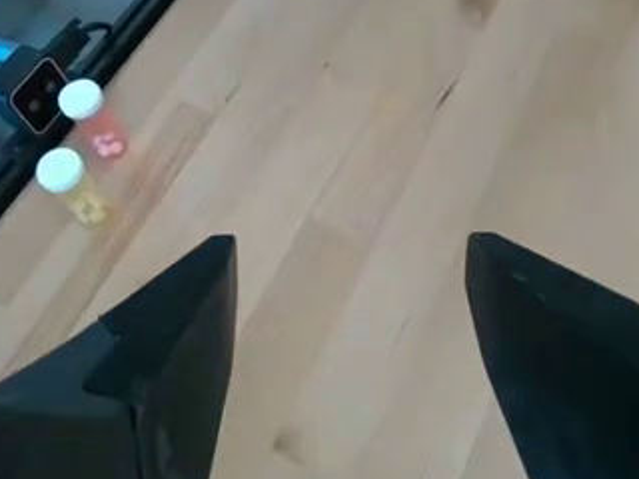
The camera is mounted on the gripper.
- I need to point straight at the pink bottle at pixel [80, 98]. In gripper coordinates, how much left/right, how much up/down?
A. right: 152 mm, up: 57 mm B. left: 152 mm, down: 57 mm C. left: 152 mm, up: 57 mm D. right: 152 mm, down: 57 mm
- B. left: 152 mm, down: 57 mm
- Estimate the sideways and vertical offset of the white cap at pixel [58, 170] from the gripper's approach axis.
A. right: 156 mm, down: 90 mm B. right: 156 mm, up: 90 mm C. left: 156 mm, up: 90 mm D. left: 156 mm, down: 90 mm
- D. left: 156 mm, down: 90 mm
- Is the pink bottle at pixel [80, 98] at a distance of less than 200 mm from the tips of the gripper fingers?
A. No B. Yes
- A. No
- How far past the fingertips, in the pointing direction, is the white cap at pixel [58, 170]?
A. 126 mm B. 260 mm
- B. 260 mm
